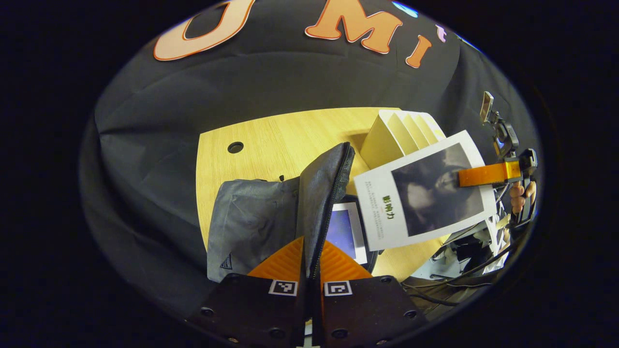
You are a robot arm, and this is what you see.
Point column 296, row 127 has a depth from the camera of 57 cm.
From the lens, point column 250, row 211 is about 34 cm away.
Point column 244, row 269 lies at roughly 25 cm from the camera.
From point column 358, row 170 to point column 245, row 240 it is 40 cm.
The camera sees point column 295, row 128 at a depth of 56 cm.
